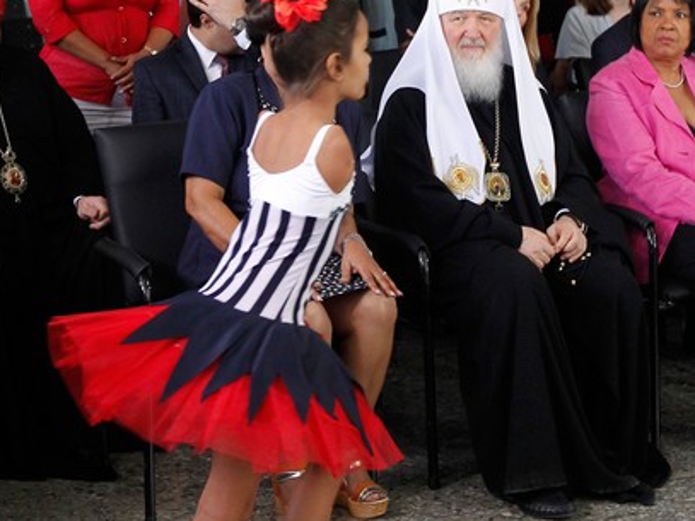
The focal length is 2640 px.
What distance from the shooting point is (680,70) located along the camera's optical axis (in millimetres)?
8503

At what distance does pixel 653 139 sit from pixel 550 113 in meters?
0.43

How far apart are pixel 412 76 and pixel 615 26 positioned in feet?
6.62

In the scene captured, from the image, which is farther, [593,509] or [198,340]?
[593,509]

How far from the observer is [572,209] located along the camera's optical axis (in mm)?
7755

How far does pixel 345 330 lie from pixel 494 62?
125cm

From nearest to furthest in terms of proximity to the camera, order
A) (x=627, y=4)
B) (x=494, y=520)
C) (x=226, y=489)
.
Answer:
(x=226, y=489), (x=494, y=520), (x=627, y=4)

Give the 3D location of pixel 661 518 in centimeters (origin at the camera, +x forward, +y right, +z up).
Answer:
(682, 81, -66)

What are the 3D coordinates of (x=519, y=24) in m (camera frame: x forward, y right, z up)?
(8.46, 0.55, 0.75)

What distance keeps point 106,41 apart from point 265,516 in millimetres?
2997

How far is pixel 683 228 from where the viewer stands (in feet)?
25.9

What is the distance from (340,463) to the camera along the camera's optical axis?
494cm

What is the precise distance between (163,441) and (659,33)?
3801 mm

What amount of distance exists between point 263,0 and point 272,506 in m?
2.09

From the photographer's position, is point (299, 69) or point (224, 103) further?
point (224, 103)

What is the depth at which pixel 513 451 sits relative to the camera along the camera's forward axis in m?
6.97

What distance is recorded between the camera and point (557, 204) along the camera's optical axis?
7754 mm

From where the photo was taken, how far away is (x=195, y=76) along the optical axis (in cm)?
823

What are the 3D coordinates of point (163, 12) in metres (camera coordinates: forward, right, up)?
(9.58, -0.67, 0.90)

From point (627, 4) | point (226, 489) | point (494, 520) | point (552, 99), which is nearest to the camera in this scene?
point (226, 489)

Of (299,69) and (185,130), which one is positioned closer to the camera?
(299,69)

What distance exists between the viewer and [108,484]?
7366 millimetres

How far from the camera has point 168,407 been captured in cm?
501
